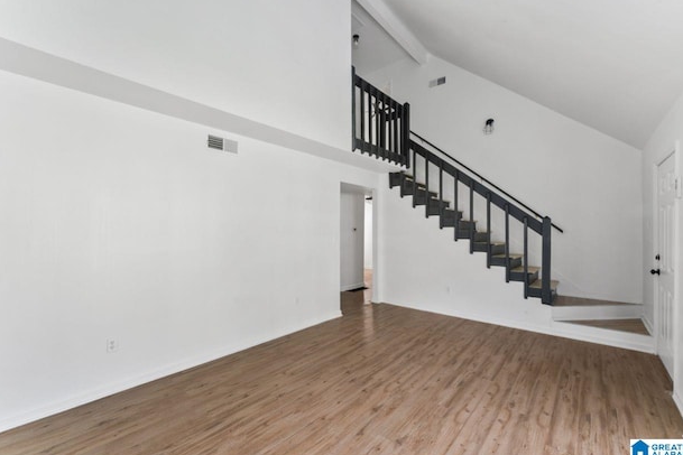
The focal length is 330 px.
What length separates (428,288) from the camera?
5797 millimetres

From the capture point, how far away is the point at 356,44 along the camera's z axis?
6.89 metres

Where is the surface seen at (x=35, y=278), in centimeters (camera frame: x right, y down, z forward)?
(-238, 40, 254)

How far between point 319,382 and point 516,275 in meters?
3.37

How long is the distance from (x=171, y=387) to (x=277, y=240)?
2051 millimetres

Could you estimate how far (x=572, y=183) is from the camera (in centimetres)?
539

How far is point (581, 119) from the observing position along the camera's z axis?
500 cm

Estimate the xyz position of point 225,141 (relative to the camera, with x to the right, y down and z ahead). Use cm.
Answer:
(-134, -100, 381)

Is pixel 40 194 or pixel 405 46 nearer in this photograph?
pixel 40 194

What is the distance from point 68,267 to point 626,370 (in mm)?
5345

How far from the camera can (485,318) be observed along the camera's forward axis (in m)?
5.15

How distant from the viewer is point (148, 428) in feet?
7.87

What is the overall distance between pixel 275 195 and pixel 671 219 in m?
4.28

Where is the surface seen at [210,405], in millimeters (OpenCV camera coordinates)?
(-1084, 1466, 2715)

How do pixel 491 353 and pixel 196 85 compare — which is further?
pixel 491 353

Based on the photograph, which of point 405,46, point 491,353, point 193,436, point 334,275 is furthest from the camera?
point 405,46

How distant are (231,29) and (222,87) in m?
0.63

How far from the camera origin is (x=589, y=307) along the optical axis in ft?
15.2

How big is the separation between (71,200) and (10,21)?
1.27m

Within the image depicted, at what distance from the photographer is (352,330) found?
4.72m

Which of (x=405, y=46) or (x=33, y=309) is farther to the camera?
(x=405, y=46)

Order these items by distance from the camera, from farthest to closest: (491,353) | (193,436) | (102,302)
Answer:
(491,353), (102,302), (193,436)

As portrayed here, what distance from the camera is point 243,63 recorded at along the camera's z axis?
11.2 ft
